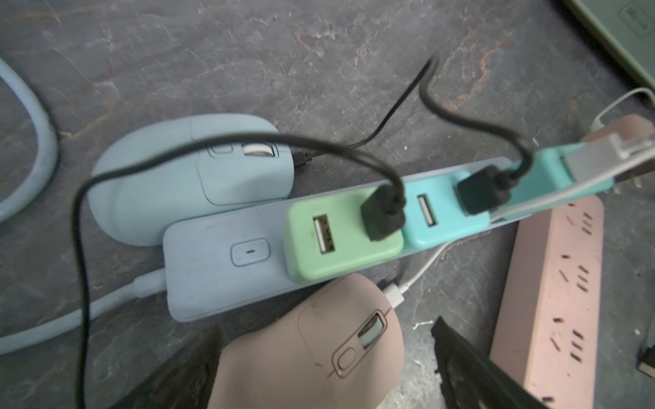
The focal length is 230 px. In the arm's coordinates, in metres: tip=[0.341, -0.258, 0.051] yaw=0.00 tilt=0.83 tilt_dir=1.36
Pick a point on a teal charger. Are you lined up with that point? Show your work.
Teal charger: pixel (437, 222)
Going straight down, the gripper lands at: (319, 330)
Error right in the image ≈ 0.038 m
Error up in the image ≈ 0.039 m
Image right, in the arm's axes = (cos(yaw), sin(yaw)) = (cos(0.00), sin(0.00)) = (1.000, 0.000)
Image up, in the arm's axes = (-sin(yaw), cos(yaw)) = (0.000, 1.000)
Move = error right * image right + error up * image up = 0.038 * (1.000, 0.000) + 0.039 * (0.000, 1.000) = (0.038, 0.039) m
New position = tip + move = (0.341, -0.258) + (0.038, 0.039) = (0.379, -0.219) m
Length of the move = sqrt(0.038^2 + 0.039^2) = 0.054 m
Lined up (within 0.02 m)? 0.054 >= 0.02, so no
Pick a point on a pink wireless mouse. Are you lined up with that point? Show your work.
Pink wireless mouse: pixel (326, 360)
Going straight down, the gripper lands at: (319, 330)
Error right in the image ≈ 0.003 m
Error up in the image ≈ -0.011 m
Image right, in the arm's axes = (cos(yaw), sin(yaw)) = (cos(0.00), sin(0.00)) = (1.000, 0.000)
Image up, in the arm's axes = (-sin(yaw), cos(yaw)) = (0.000, 1.000)
Move = error right * image right + error up * image up = 0.003 * (1.000, 0.000) + (-0.011) * (0.000, 1.000) = (0.003, -0.011) m
New position = tip + move = (0.341, -0.258) + (0.003, -0.011) = (0.344, -0.269) m
Length of the move = sqrt(0.003^2 + (-0.011)^2) = 0.011 m
Lined up (within 0.02 m)? 0.011 < 0.02, so yes
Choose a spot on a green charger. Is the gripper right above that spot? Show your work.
Green charger: pixel (328, 244)
Going straight down, the gripper lands at: (319, 330)
Error right in the image ≈ -0.005 m, after correcting for the viewing angle (in raw pixels, the point is right of the landing spot)
Error up in the image ≈ 0.029 m
Image right, in the arm's axes = (cos(yaw), sin(yaw)) = (cos(0.00), sin(0.00)) = (1.000, 0.000)
Image up, in the arm's axes = (-sin(yaw), cos(yaw)) = (0.000, 1.000)
Move = error right * image right + error up * image up = -0.005 * (1.000, 0.000) + 0.029 * (0.000, 1.000) = (-0.005, 0.029) m
New position = tip + move = (0.341, -0.258) + (-0.005, 0.029) = (0.336, -0.229) m
Length of the move = sqrt((-0.005)^2 + 0.029^2) = 0.029 m
Lined up (within 0.02 m)? 0.029 >= 0.02, so no
